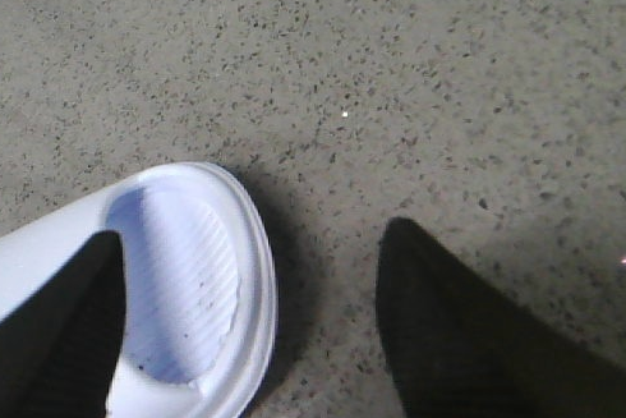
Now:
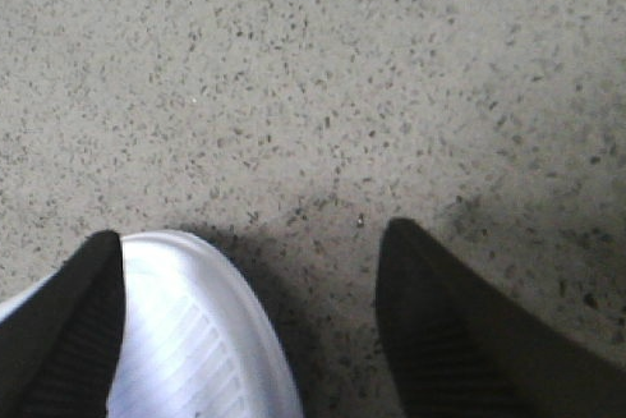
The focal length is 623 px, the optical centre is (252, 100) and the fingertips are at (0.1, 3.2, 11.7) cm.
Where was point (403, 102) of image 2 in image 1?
[371, 73]
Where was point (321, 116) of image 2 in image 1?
[311, 85]
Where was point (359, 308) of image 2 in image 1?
[325, 217]
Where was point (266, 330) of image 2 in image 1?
[261, 235]
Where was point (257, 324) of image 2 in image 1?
[255, 230]
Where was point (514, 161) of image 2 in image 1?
[443, 112]
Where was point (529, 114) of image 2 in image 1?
[457, 79]
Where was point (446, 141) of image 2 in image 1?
[398, 99]
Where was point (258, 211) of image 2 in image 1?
[259, 154]
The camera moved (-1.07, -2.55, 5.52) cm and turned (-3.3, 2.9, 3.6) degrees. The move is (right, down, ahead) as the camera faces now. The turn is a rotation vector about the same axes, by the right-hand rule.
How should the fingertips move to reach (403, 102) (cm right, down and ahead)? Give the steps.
In image 1: (371, 73)
Lens distortion: small
Corrected for the turn = (371, 73) rotated by (3.3, -2.9, -3.6) degrees = (336, 31)
Disparity in y = 31 − 102 = -71 px
Pixels from centre = 31 − 100 = -69 px
Depth = (focal length × move down − pixels from centre × move ahead) / disparity = (623 × (-2.55) − (-69) × 5.52) / (-71) = (-1588.65 − (-380.88)) / (-71) = -1207.77 / (-71) = 17.0 cm
Right of the camera = (x − centre x) × depth / focal length = (403 − 252) × 17.0 / 623 = 4.1 cm
Down from the camera = (y − centre y) × depth / focal length = (102 − 100) × 17.0 / 623 = 0.1 cm
From the fingertips = (right, down, depth) − fingertips = (4.1, 0.1, 17.0) − (0.1, 3.2, 11.7) = (4.0, -3.1, 5.3) cm
Would the fingertips close on that exact spot? no
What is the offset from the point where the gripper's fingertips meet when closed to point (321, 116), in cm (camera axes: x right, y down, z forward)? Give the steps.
In image 1: (311, 85)
Lens distortion: small
Corrected for the turn = (311, 85) rotated by (3.3, -2.9, -3.6) degrees = (277, 46)
Disparity in y = 46 − 116 = -70 px
Pixels from centre = 46 − 100 = -54 px
Depth = (focal length × move down − pixels from centre × move ahead) / disparity = (623 × (-2.55) − (-54) × 5.52) / (-70) = (-1588.65 − (-298.08)) / (-70) = -1290.57 / (-70) = 18.4 cm
Right of the camera = (x − centre x) × depth / focal length = (321 − 252) × 18.4 / 623 = 2.0 cm
Down from the camera = (y − centre y) × depth / focal length = (116 − 100) × 18.4 / 623 = 0.5 cm
From the fingertips = (right, down, depth) − fingertips = (2.0, 0.5, 18.4) − (0.1, 3.2, 11.7) = (1.9, -2.7, 6.7) cm
Would the fingertips close on that exact spot? no
